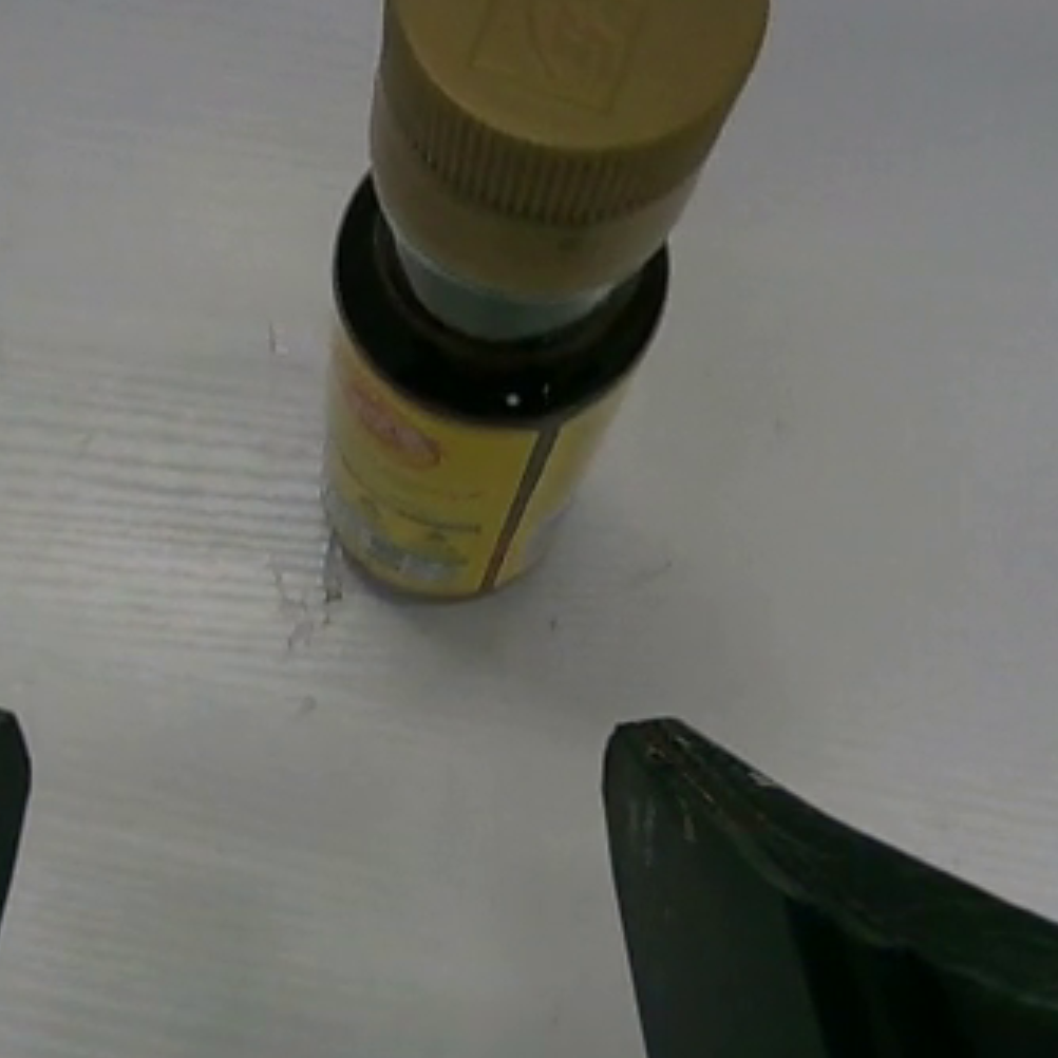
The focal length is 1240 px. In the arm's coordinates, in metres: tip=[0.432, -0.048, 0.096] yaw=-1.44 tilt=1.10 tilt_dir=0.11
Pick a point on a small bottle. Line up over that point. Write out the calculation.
Small bottle: at (574, 11)
Where the gripper would land: (313, 787)
Error right in the picture ≈ 0.019 m
Error up in the picture ≈ 0.044 m
Picture right, in the arm's axes = (cos(yaw), sin(yaw)) = (cos(-1.44), sin(-1.44)) = (0.130, -0.991)
Picture up, in the arm's axes = (-sin(yaw), cos(yaw)) = (0.991, 0.130)
Move = error right × picture right + error up × picture up = 0.019 × (0.130, -0.991) + 0.044 × (0.991, 0.130) = (0.046, -0.013) m
Target = tip + move = (0.432, -0.048) + (0.046, -0.013) = (0.478, -0.061) m
Distance to move = √(0.046² + (-0.013)²) = 0.048 m
Lined up already (within 0.02 m)? 0.048 ≥ 0.02, so no
